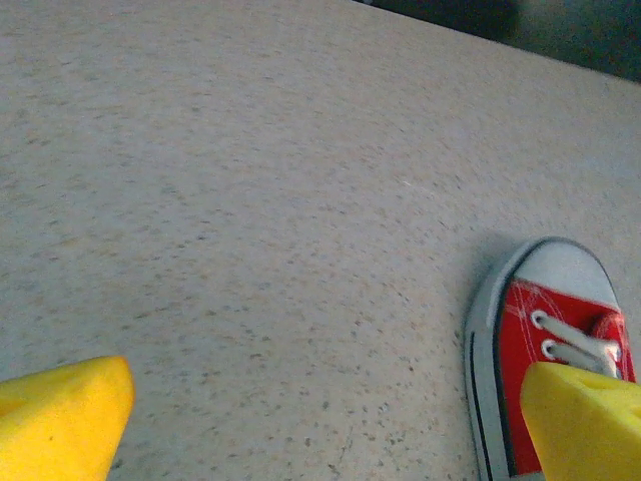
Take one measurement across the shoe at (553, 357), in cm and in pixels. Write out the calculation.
Actual span ≈ 9.4 cm
Opposite edges: (465, 371), (629, 345)
Span in pixels = √((629 - 465)² + (371 - 345)²) = 166 px
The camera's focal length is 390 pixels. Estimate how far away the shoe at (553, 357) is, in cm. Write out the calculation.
Depth = focal length × actual span / span in pixels = 390 × 9.4 / 166 = 22.1 cm
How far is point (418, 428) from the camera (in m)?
0.198
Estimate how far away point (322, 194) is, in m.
0.269
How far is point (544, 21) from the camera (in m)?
0.493
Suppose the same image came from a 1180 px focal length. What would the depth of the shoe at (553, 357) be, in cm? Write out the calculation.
Depth = focal length × actual span / span in pixels = 1180 × 9.4 / 166 = 66.8 cm
